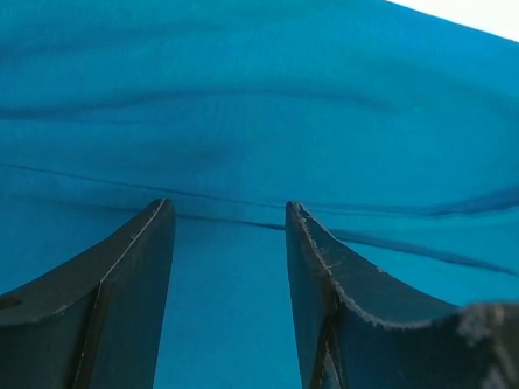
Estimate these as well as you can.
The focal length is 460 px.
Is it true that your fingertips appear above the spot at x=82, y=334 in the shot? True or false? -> True.
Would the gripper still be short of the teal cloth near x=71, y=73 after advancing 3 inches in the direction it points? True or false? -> False.
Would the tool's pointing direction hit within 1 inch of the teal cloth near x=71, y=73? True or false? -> False.
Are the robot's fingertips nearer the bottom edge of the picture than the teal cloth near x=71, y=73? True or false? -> True.
